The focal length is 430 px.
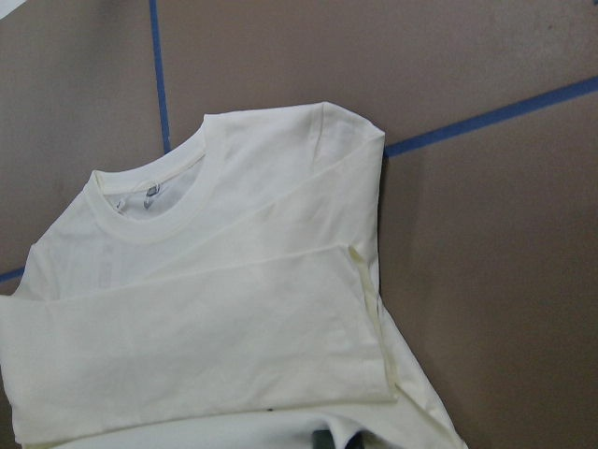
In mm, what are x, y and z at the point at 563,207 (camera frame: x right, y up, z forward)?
(178, 11, 291)

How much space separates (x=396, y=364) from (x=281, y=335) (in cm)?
9.9

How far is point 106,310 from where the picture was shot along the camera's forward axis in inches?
18.17

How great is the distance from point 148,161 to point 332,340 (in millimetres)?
281

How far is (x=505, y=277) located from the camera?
0.300 m

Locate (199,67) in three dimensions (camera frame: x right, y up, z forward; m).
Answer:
(-0.107, 0.165, 0.460)

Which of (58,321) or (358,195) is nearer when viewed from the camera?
(358,195)

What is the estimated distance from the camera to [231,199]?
16.27 inches

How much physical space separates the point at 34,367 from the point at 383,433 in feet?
1.285

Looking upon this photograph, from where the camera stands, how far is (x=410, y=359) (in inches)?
12.56

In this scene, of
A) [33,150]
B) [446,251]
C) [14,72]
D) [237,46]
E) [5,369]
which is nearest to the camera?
[446,251]

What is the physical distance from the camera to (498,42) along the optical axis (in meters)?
0.327

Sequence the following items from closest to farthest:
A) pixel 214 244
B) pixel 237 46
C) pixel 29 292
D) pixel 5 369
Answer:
pixel 214 244 < pixel 237 46 < pixel 5 369 < pixel 29 292

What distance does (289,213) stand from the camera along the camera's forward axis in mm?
383

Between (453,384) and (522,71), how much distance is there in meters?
0.232

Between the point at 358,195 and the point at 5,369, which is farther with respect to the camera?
the point at 5,369

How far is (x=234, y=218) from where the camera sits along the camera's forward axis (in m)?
0.407

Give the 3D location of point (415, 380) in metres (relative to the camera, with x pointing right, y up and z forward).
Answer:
(0.084, -0.114, 0.315)

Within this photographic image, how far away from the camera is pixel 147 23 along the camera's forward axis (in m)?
0.506

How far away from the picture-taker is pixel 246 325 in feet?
1.255

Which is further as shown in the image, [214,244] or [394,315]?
[214,244]

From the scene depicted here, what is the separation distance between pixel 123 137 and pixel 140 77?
7.2 centimetres

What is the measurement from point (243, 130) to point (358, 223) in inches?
5.99
